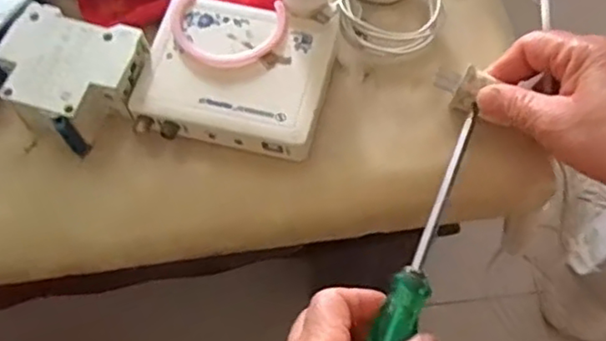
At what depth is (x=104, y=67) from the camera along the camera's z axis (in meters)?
0.382

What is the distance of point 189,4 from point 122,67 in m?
0.062

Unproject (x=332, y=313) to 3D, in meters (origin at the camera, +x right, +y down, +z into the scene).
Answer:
(0.015, 0.071, 0.322)

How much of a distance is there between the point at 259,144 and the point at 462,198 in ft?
0.424

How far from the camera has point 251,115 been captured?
375 millimetres

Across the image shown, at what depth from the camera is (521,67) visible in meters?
0.365

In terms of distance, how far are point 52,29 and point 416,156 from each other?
0.757ft

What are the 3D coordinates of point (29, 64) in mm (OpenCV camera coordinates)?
(-158, -62, 385)

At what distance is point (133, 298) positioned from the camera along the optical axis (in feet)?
2.409

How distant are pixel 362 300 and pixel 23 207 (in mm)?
202

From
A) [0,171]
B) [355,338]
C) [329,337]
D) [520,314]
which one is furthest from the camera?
[520,314]

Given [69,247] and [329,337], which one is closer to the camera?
[329,337]

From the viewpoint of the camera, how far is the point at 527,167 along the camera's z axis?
0.397m

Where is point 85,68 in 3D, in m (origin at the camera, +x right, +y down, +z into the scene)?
(-0.125, -0.059, 0.382)

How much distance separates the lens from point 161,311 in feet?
2.455

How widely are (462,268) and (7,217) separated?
0.594 metres

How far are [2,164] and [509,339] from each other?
651 millimetres

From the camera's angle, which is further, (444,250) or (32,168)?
(444,250)

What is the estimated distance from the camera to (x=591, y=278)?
722mm

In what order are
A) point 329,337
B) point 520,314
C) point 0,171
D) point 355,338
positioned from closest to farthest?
point 329,337, point 355,338, point 0,171, point 520,314

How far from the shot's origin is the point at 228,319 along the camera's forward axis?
77.7 centimetres

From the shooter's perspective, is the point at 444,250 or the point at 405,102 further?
the point at 444,250

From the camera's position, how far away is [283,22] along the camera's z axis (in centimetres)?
40.2
